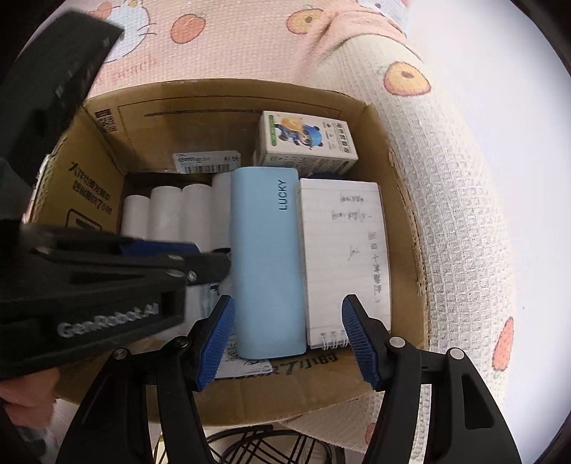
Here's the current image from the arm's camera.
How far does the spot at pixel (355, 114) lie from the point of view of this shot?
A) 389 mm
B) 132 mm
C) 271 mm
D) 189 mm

D) 189 mm

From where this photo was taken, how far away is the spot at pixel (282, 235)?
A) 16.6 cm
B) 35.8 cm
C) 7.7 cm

A) 16.6 cm

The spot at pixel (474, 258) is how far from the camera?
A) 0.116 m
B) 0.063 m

A) 0.116 m

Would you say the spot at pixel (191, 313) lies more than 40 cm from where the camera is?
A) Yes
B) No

B) No

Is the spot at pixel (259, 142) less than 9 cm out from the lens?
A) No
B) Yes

A) No

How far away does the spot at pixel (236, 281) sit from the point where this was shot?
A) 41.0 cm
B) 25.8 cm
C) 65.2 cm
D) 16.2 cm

D) 16.2 cm

